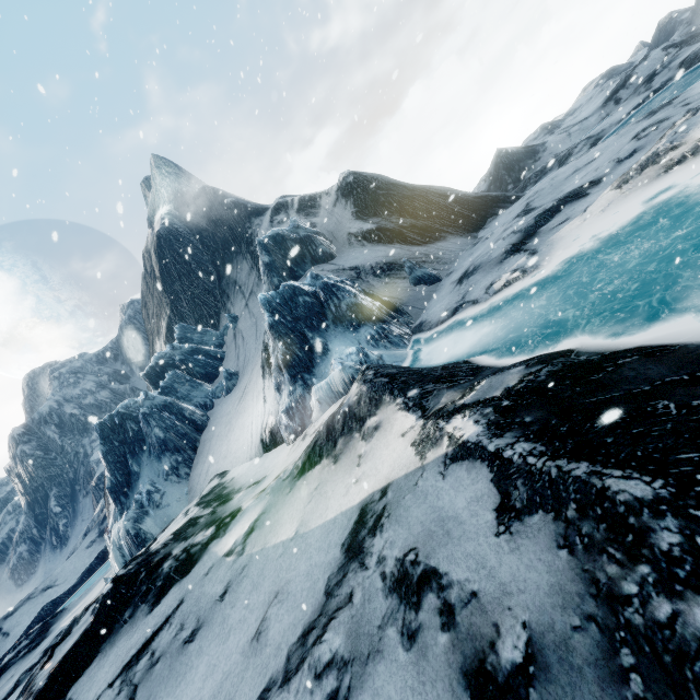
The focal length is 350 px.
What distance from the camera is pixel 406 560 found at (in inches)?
144

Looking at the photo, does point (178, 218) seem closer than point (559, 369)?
No

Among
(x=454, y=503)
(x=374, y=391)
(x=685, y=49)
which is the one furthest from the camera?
(x=685, y=49)

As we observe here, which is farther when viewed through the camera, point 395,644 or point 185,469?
point 185,469

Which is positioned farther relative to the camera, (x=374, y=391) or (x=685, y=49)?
(x=685, y=49)

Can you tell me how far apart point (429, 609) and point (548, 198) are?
18.9 metres

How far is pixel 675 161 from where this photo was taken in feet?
29.8

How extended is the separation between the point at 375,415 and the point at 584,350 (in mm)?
4074

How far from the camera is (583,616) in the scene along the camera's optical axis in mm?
2193

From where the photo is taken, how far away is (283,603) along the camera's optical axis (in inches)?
209

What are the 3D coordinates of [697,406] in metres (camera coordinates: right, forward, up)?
(3.00, 3.02, -0.49)

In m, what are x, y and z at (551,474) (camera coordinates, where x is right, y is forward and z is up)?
(1.71, 2.97, -1.05)

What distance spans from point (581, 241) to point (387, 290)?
1080 centimetres

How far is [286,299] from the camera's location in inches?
723

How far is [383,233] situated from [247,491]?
18120mm

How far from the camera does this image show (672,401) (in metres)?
3.27

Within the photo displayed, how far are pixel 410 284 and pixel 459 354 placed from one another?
995 cm

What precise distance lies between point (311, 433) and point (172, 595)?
5.24 meters

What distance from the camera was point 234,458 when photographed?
17578mm

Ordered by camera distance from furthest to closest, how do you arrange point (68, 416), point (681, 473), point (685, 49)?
1. point (68, 416)
2. point (685, 49)
3. point (681, 473)

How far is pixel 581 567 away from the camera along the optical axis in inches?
93.6

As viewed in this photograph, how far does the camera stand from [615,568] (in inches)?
87.4

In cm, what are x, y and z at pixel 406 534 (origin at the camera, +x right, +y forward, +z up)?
(64, 395, -208)
